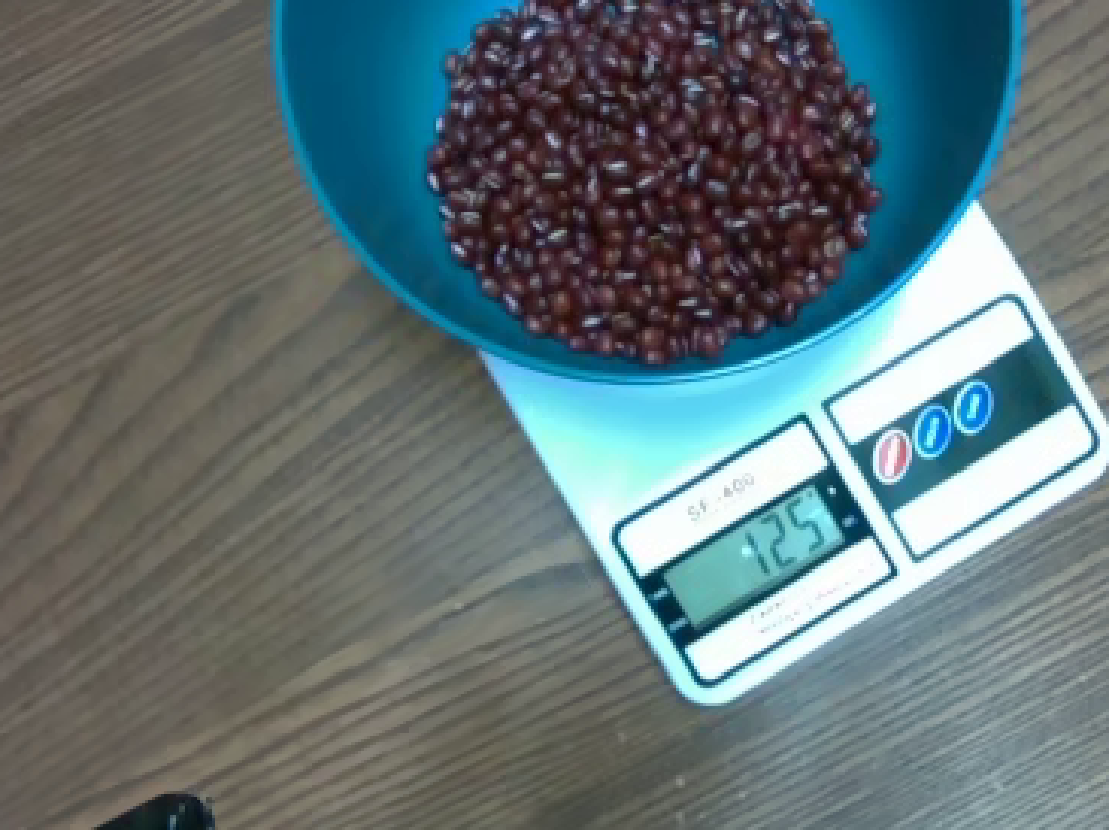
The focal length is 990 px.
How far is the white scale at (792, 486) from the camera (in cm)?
29.5
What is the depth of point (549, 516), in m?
0.31
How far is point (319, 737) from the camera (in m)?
0.30
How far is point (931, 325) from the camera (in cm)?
29.4
